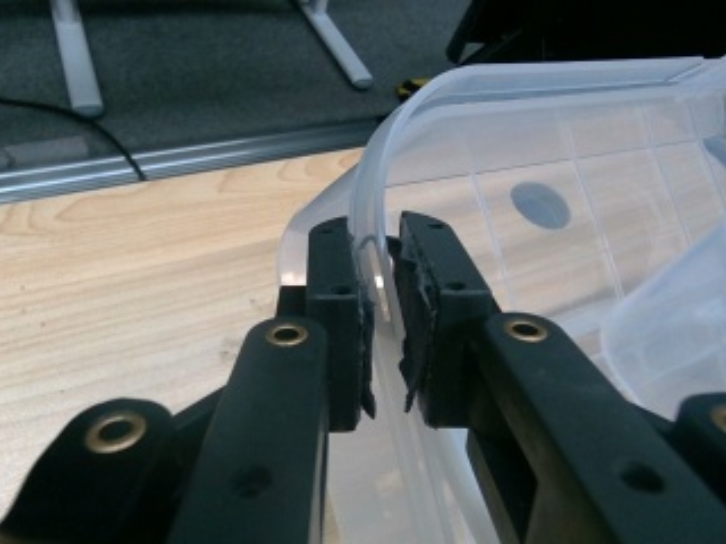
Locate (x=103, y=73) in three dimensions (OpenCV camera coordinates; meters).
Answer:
(-0.688, -0.526, 1.269)

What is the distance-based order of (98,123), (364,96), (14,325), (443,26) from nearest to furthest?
(14,325), (98,123), (364,96), (443,26)

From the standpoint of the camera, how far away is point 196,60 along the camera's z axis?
1395 mm

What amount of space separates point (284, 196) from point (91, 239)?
118 millimetres

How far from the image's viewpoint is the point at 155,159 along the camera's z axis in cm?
115.5

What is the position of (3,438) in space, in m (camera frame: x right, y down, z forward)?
(-0.153, 0.071, 0.202)

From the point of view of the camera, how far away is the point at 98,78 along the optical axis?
1.254 m

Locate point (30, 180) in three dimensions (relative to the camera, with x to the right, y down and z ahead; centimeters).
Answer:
(-71.8, -19.9, 102.9)

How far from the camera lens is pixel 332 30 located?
1.592 meters

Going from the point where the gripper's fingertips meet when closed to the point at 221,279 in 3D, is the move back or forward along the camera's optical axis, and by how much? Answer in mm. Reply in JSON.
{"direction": "forward", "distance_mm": 166}

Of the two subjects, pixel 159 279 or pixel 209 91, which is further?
pixel 209 91

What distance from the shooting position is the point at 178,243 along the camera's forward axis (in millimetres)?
279

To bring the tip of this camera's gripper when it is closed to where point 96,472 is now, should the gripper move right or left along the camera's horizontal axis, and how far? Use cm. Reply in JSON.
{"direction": "left", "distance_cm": 3.1}

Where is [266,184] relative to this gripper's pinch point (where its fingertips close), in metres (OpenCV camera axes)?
(-0.064, -0.053, 0.215)

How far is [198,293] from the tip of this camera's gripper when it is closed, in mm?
182

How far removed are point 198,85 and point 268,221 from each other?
1211 millimetres

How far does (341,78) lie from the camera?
152.3 cm

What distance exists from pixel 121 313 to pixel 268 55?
1.435 metres

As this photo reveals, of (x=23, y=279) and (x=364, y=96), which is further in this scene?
(x=364, y=96)

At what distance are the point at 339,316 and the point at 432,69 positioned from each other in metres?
1.765

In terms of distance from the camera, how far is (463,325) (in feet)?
0.283

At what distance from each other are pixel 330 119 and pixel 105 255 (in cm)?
121.9

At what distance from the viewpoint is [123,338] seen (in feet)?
0.787

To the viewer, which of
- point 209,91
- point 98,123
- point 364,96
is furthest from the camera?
point 364,96

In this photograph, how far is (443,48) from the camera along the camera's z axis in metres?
1.787

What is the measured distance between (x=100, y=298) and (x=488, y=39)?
55.68 inches
